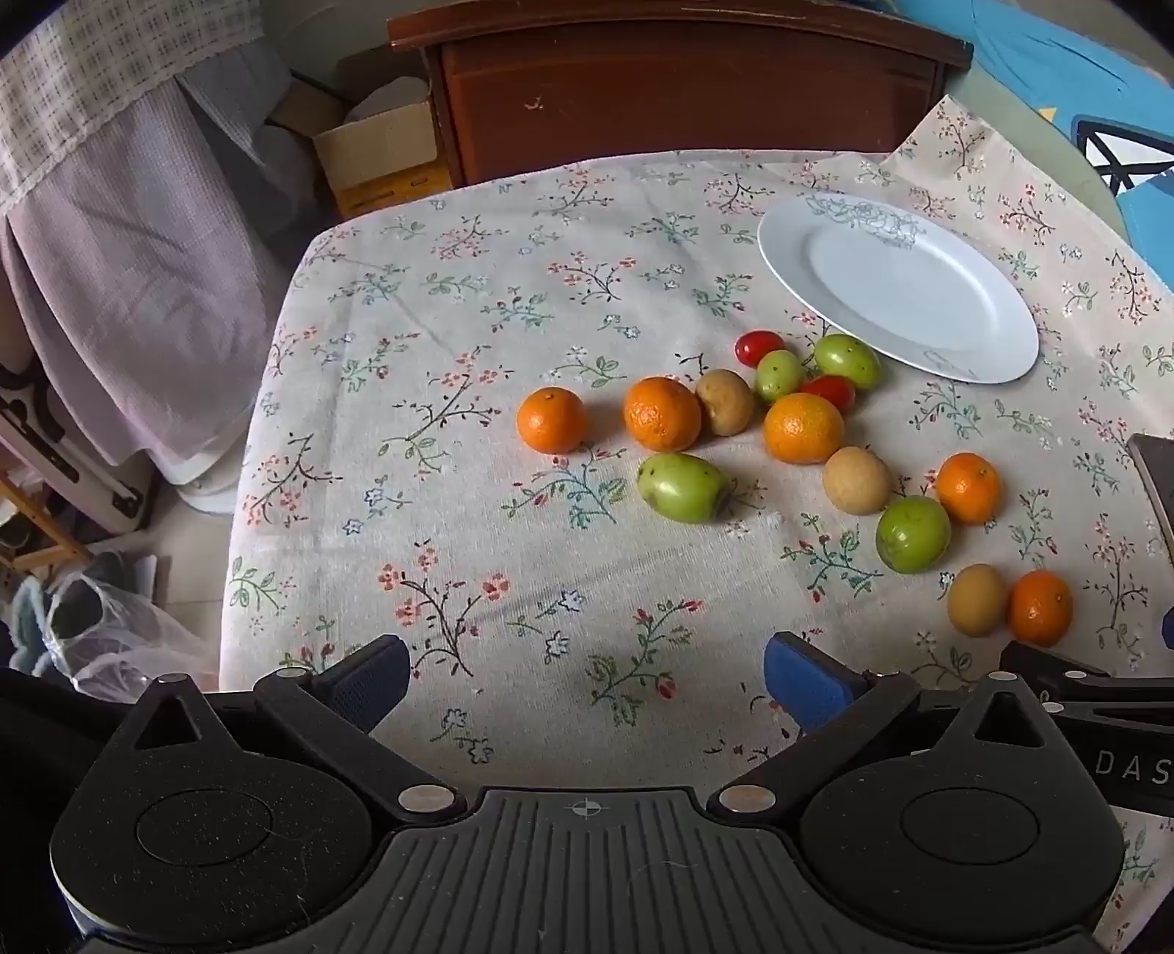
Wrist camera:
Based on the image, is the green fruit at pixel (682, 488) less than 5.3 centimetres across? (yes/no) yes
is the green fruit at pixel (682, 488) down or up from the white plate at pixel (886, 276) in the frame down
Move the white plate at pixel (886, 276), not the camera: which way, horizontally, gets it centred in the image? left
